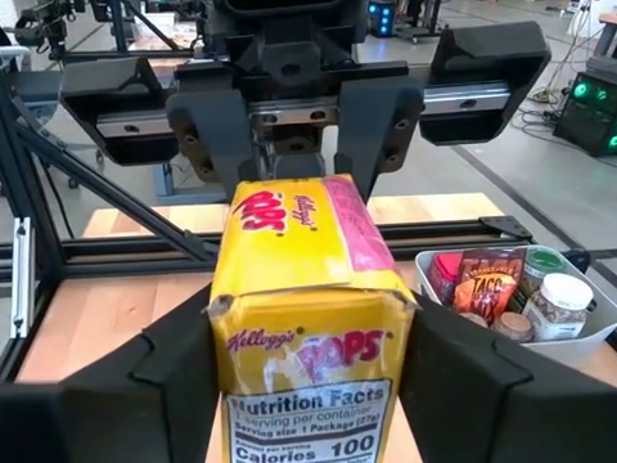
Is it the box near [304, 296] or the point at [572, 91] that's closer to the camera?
box near [304, 296]

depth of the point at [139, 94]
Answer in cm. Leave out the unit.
16

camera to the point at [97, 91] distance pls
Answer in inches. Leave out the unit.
6

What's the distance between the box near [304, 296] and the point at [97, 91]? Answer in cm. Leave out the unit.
12

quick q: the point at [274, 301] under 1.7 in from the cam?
No

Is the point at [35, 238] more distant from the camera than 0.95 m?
No

